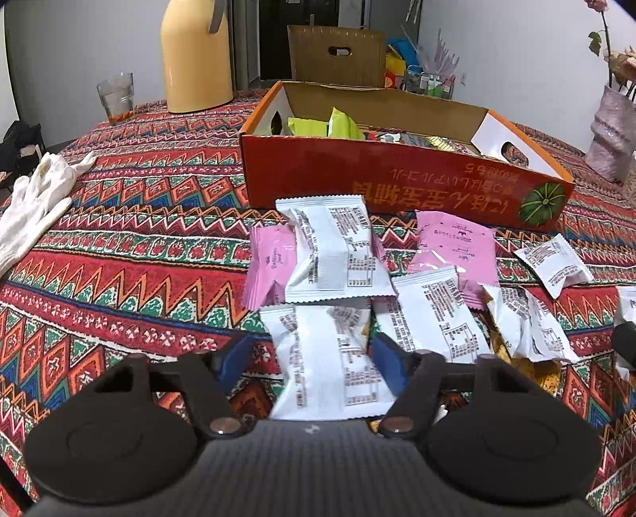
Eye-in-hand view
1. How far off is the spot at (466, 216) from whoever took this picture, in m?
That's 0.249 m.
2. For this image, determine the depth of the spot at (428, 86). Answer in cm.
The spot at (428, 86) sits about 158.7 cm away.
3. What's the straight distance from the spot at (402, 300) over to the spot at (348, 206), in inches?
Estimated: 2.9 in.
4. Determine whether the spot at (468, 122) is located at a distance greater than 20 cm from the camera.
yep
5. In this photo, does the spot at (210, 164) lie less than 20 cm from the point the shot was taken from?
nope
